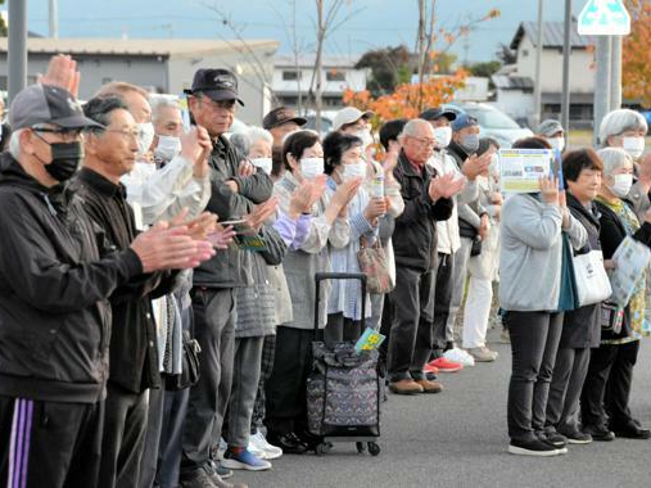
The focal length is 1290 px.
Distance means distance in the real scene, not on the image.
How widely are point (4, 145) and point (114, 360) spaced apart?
162 cm

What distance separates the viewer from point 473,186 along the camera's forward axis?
11583 millimetres

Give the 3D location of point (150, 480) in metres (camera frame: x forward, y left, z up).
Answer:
(6.48, 0.88, -1.19)

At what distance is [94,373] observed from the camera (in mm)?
4773

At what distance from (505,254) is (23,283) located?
4.42 metres

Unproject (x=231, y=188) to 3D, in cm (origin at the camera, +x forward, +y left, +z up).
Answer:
(701, 51, 30)

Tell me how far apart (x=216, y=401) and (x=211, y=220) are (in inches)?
91.1

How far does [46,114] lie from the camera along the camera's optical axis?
188 inches

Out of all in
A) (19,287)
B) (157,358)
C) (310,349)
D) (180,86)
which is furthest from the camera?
(180,86)

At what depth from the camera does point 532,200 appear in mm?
8294

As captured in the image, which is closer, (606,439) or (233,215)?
(233,215)

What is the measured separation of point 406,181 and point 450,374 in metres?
2.05

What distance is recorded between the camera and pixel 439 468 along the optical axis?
26.4ft

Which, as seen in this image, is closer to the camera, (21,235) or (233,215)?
(21,235)

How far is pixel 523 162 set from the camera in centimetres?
815

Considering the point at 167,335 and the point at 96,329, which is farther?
the point at 167,335

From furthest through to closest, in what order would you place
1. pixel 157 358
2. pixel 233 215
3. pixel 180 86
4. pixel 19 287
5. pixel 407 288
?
pixel 180 86 → pixel 407 288 → pixel 233 215 → pixel 157 358 → pixel 19 287

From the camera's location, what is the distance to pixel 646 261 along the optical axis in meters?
8.68

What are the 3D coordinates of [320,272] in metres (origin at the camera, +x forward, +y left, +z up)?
(8.47, 0.03, -0.19)

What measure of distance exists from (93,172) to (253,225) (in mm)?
1740

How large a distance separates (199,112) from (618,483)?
3.33 metres

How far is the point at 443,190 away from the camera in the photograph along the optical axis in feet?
32.0

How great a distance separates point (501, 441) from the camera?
29.0ft
